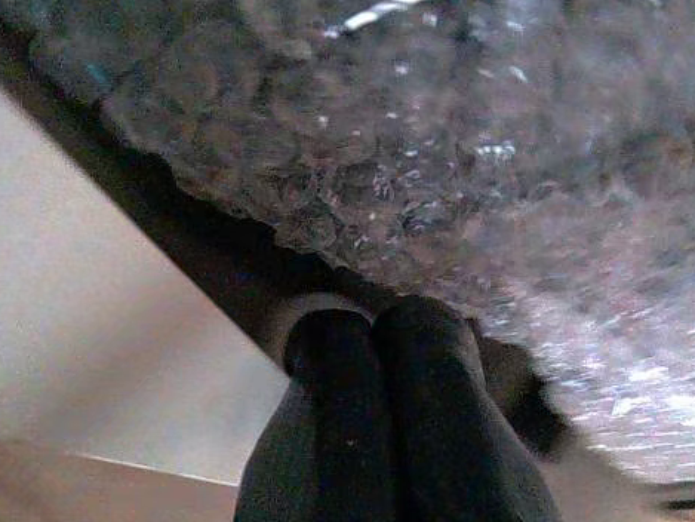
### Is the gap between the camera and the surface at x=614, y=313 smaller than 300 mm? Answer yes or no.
yes

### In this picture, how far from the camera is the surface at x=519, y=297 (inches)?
3.9 in

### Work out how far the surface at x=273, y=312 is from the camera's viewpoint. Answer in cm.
9.7 cm

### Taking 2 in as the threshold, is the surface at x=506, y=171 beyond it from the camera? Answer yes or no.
yes

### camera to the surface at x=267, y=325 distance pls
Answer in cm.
9.7 cm

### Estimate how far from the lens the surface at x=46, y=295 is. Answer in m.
0.069 m

